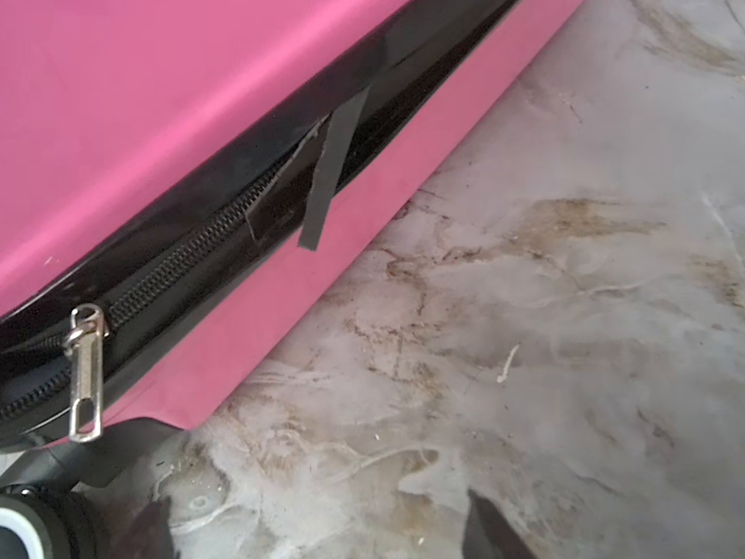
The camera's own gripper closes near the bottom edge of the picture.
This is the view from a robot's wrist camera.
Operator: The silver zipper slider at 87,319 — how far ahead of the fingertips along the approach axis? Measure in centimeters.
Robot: 5.4
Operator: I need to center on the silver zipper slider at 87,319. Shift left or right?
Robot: left
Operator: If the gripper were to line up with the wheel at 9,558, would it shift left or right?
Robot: left
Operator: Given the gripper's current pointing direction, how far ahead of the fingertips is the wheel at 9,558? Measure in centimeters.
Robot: 6.3
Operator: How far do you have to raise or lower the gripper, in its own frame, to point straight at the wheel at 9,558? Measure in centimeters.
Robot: down: 10.6
